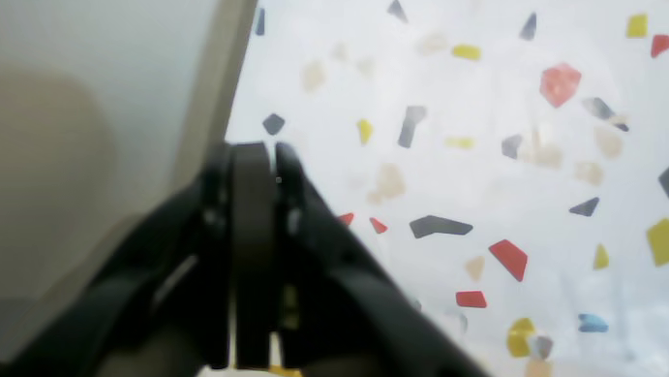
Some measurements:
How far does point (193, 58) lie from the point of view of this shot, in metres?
0.179 metres.
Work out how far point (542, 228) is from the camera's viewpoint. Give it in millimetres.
187 millimetres.
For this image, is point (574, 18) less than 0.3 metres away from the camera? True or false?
True.
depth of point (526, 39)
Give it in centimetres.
18.9 centimetres.
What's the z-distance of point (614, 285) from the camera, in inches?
7.4 inches.
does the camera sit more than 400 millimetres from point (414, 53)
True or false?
False.
